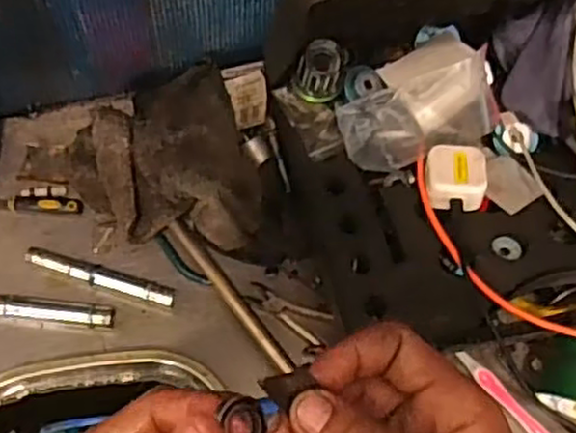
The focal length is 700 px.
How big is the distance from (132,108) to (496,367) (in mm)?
392

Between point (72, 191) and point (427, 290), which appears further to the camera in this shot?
point (72, 191)

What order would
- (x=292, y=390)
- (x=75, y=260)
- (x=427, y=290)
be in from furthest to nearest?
(x=75, y=260), (x=427, y=290), (x=292, y=390)

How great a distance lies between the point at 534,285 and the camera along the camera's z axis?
55.7 centimetres

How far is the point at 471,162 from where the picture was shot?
55.3 cm

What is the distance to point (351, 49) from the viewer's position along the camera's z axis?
61.4cm

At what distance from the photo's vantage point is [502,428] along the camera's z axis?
0.907ft

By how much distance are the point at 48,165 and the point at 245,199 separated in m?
0.196

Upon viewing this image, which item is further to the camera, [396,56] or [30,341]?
[396,56]

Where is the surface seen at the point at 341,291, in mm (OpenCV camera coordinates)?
(40, 57, 536)

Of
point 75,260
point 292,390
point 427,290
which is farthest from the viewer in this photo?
point 75,260

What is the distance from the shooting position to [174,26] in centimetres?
58.4

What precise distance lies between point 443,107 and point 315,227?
0.139 m

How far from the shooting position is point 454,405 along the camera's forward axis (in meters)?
0.280

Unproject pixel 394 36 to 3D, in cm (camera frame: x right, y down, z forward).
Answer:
(9.2, -15.6, 61.0)

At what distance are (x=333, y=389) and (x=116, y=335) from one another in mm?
339

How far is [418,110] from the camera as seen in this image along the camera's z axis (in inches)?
22.24

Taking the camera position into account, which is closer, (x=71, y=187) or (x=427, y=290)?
(x=427, y=290)

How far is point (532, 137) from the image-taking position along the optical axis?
60.4cm

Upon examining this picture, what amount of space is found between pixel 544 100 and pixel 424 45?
114 mm

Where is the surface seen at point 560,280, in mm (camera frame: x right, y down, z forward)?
(214, 51, 560)

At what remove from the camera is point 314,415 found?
265mm

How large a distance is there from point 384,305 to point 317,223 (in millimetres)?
87
